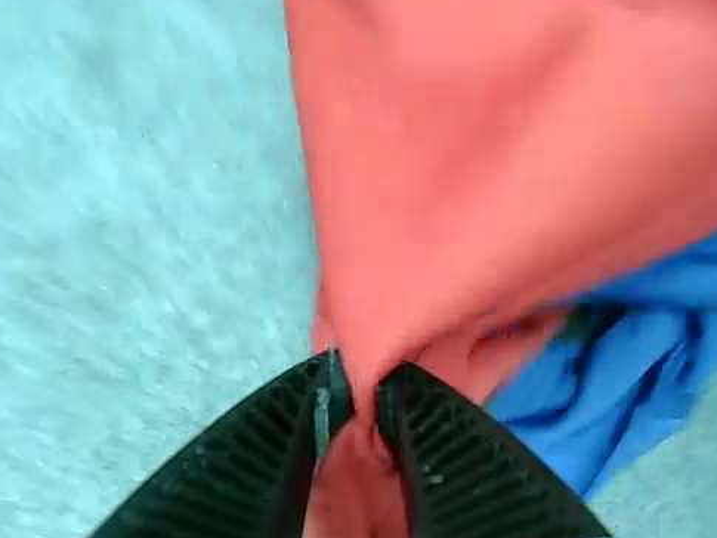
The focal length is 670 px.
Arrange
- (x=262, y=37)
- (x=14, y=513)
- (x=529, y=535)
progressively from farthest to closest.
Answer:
1. (x=14, y=513)
2. (x=262, y=37)
3. (x=529, y=535)

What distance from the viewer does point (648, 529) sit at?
0.791 ft

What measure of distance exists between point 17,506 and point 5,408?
3.8 cm

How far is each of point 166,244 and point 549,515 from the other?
0.165 meters

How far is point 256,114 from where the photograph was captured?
0.208m

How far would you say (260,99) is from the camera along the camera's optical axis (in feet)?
0.678

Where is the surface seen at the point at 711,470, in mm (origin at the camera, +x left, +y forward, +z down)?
(-125, 235, 71)

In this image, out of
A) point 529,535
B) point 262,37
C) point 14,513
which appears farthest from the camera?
point 14,513

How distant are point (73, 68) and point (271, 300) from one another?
0.093 meters

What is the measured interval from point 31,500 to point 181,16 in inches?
6.96

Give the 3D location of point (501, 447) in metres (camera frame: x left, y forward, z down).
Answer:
(-0.021, 0.100, 0.027)

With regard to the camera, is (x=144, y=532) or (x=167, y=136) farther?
(x=167, y=136)

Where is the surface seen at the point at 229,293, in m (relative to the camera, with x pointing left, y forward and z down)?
(0.043, 0.225, 0.008)

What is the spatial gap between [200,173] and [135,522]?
14.4 cm

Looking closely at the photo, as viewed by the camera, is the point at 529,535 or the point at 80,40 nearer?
the point at 529,535

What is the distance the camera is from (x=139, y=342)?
0.757 ft

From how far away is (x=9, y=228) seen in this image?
22.2 cm

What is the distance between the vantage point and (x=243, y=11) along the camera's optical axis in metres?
0.199

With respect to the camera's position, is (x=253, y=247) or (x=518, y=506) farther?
(x=253, y=247)

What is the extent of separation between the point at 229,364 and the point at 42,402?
6.7 centimetres

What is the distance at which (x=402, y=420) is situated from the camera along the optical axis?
0.111 meters

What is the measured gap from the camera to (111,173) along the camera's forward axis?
0.215 metres

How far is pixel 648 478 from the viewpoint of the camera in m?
0.237
